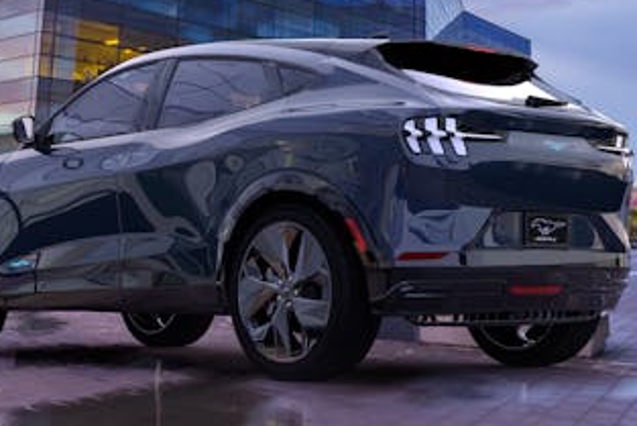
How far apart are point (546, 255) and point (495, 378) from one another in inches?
48.7

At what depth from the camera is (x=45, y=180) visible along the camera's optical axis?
5.88 m

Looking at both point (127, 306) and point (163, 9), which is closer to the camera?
point (127, 306)

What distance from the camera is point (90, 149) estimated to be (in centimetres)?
570

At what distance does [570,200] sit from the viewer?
4.63 metres

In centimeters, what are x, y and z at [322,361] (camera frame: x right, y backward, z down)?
(3, -467, 79)

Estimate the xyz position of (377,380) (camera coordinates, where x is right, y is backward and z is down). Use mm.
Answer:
(369, -5279, 1002)

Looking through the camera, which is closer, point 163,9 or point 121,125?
point 121,125

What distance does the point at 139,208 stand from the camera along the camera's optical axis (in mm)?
5316

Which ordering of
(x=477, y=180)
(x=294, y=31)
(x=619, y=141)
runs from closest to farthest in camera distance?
(x=477, y=180) → (x=619, y=141) → (x=294, y=31)

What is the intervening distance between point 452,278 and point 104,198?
2442 mm

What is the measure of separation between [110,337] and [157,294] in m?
2.90

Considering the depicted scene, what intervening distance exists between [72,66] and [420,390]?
3209cm

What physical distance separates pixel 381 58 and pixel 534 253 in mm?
1373

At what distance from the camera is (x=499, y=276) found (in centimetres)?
435

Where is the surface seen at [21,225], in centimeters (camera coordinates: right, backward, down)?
(-206, -595, 6)

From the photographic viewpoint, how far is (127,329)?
8.24 m

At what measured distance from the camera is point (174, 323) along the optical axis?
7.13 m

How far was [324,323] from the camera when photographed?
4590 millimetres

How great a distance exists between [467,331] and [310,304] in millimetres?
2851

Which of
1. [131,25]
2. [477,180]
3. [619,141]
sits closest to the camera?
[477,180]

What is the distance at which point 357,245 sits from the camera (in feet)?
14.4

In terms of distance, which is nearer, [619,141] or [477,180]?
[477,180]
